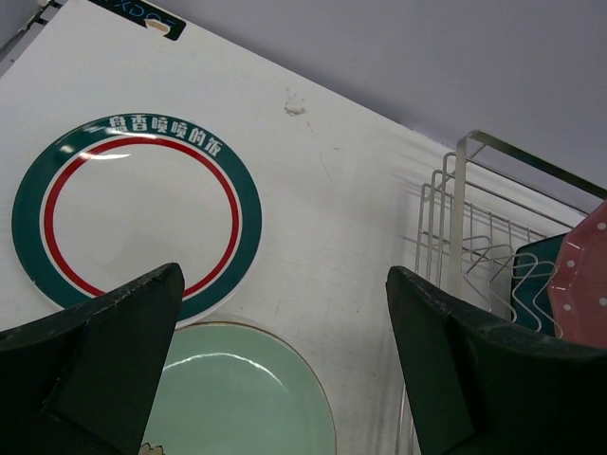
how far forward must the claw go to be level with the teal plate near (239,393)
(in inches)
0.3 inches
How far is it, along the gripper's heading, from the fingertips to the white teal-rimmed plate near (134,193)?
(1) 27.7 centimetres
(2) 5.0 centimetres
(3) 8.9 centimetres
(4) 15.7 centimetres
4
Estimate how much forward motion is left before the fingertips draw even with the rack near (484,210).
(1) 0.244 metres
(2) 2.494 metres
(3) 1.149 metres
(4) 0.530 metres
1
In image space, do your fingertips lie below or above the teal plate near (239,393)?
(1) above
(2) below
1
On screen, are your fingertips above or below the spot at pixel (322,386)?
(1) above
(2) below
1
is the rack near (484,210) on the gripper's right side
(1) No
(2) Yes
2
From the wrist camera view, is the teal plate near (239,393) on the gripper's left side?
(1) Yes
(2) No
1
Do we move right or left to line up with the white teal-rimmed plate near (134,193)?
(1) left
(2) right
1
